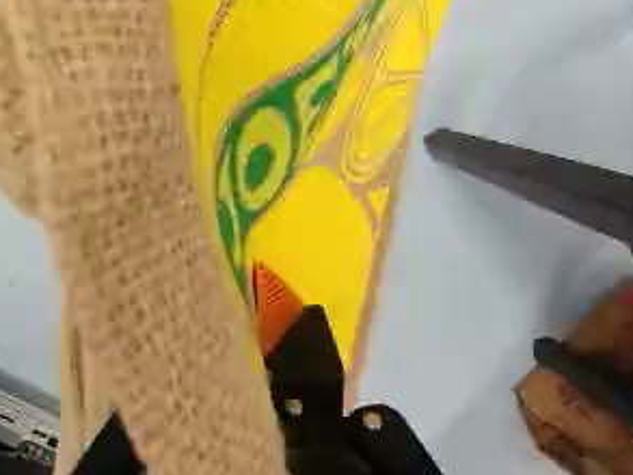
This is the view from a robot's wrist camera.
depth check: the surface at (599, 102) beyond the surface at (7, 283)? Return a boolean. true
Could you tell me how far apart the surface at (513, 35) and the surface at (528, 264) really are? 364 mm
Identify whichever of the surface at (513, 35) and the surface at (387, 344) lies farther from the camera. the surface at (387, 344)
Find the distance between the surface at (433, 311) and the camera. 879 mm
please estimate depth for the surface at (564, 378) 893 mm
